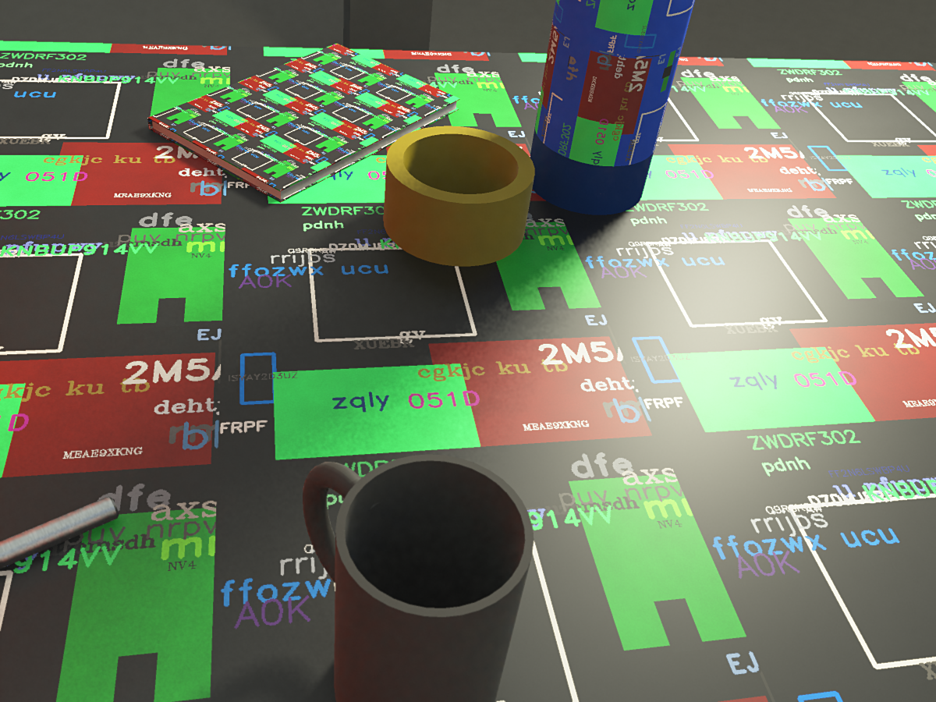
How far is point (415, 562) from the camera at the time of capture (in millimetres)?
371

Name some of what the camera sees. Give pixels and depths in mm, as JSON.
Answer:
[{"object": "mug", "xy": [424, 561], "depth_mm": 371}]

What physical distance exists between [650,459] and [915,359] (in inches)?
8.21

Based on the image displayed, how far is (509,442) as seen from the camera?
0.479 m

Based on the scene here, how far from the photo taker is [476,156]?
63.2 centimetres

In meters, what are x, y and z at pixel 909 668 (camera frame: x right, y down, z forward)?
(0.196, 0.141, 0.403)

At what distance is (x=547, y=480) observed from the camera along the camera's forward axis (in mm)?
463

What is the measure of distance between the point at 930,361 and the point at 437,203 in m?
0.322

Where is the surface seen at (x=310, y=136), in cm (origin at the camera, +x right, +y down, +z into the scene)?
(-11.7, -15.9, 67.4)

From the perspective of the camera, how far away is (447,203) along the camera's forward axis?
1.834 ft

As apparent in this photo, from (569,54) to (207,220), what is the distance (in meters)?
0.260

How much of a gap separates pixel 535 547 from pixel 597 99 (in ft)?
1.017

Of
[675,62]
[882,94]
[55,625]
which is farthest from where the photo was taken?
[882,94]

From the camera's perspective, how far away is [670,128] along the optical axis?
0.765 meters

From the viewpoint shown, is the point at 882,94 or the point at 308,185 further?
the point at 882,94

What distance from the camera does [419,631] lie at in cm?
28.8

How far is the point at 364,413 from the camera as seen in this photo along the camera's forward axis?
1.588 feet

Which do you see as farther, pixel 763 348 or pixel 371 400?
pixel 763 348
